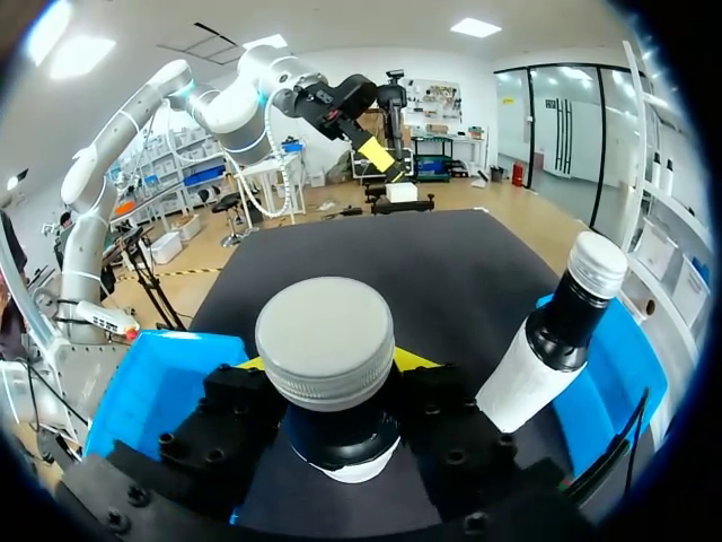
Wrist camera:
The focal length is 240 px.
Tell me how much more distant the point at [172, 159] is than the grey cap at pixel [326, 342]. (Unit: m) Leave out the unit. 3.05
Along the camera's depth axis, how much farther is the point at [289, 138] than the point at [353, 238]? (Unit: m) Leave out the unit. 2.79
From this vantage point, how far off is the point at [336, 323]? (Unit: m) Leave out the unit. 0.07
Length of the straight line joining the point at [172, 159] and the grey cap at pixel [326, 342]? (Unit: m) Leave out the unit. 4.78
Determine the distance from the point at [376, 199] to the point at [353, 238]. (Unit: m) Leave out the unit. 2.29
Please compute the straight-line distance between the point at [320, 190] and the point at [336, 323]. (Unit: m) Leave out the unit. 3.67
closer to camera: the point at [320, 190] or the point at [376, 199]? point at [376, 199]
